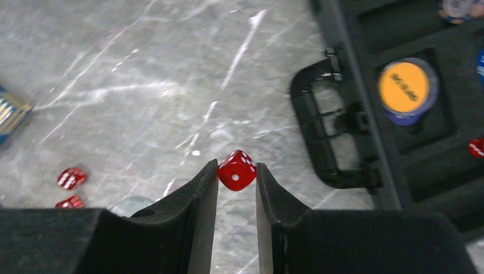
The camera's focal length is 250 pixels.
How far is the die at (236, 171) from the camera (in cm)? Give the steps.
Physical size: about 2.2 cm
Endpoints: (224, 184), (250, 158)
Size in pixels = sqrt((250 - 224)^2 + (184 - 158)^2) = 37 px
Depth = focal length * physical size / size in pixels = 250 * 2.2 / 37 = 14.9 cm
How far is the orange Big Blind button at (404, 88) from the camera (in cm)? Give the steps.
Physical size: about 4.8 cm
Endpoints: (404, 62), (404, 112)
Size in pixels = 112 - 62 = 50 px
Depth = focal length * physical size / size in pixels = 250 * 4.8 / 50 = 24.0 cm
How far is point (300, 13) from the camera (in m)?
0.28
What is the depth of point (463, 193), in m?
0.25
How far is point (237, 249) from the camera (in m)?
0.29
